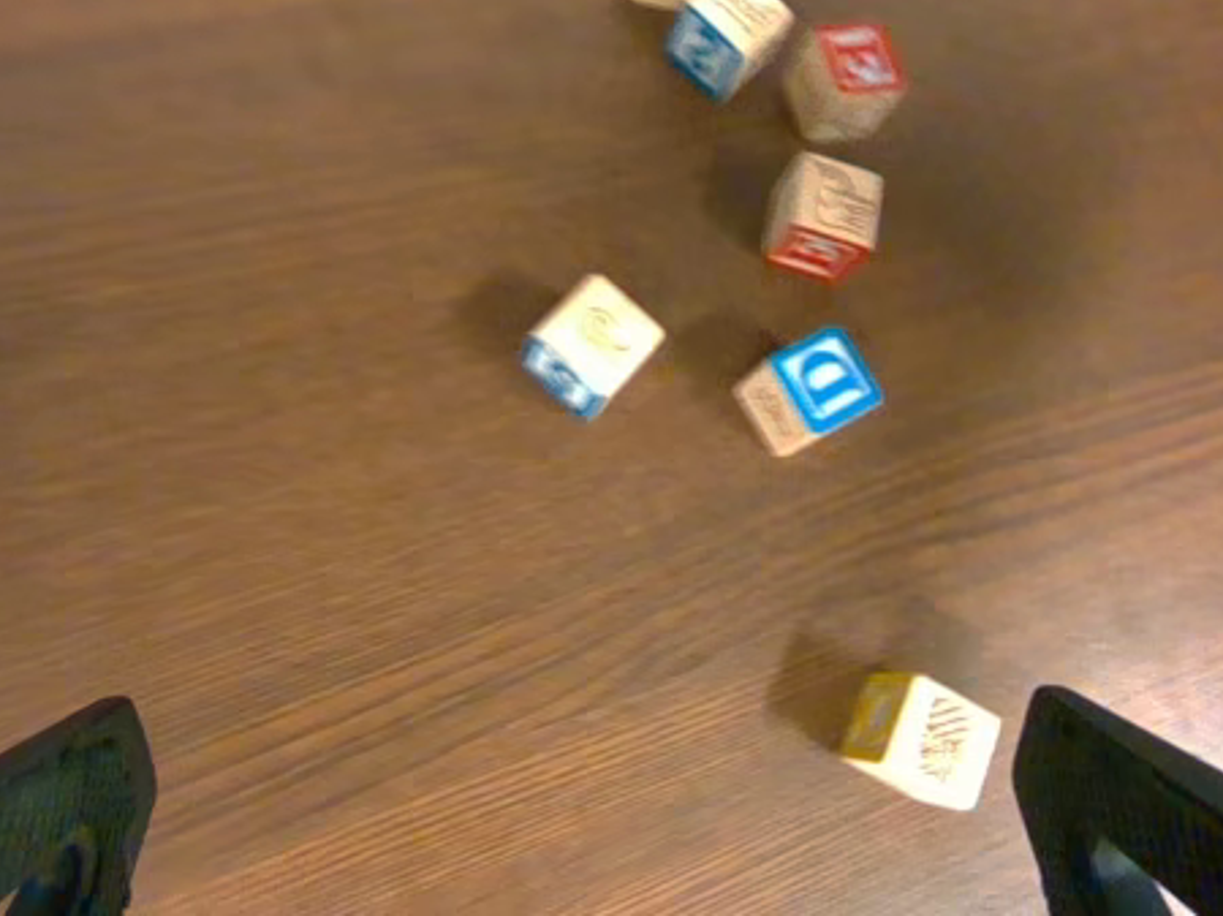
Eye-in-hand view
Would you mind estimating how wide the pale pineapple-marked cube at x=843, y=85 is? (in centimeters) 4.3 centimetres
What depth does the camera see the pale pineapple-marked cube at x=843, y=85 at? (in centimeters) 32.6 centimetres
